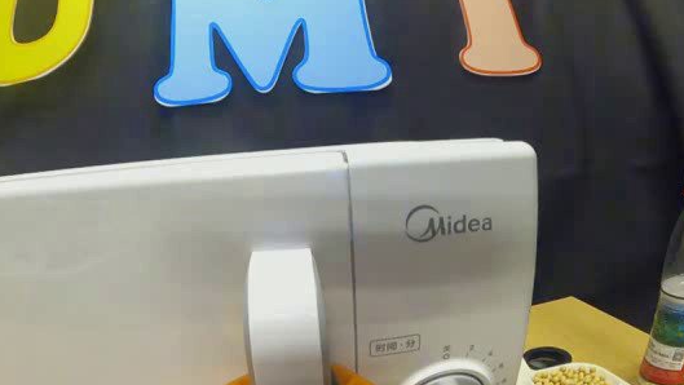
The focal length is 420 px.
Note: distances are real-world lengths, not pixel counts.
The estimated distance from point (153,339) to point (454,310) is 10.1 cm.
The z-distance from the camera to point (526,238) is 13.7 cm.
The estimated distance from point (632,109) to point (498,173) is 70.9 cm.
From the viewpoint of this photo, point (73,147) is 54.0 cm away.
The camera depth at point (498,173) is 13.3 cm.
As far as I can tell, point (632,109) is 62.5 cm from the camera.
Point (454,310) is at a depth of 13.5 cm.
